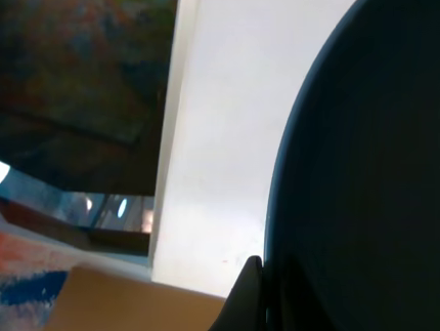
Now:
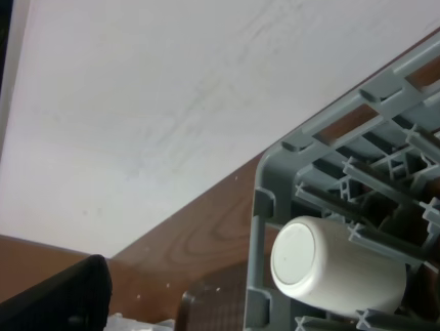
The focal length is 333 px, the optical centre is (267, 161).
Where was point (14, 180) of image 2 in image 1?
[170, 236]
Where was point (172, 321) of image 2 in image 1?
out of view
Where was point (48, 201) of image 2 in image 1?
[195, 252]
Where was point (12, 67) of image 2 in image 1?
[168, 144]
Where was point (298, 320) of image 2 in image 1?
out of view
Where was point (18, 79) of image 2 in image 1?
[173, 153]
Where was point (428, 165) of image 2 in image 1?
out of view
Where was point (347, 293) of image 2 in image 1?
out of view
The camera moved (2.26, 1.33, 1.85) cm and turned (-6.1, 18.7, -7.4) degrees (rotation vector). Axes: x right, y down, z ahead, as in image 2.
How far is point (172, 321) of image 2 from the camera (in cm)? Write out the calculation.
In image 1: out of view, so can't triangulate
Depth by eye ≈ 56.4 cm
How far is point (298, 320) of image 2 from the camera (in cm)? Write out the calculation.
In image 1: out of view, so can't triangulate
Depth by eye ≈ 23.0 cm
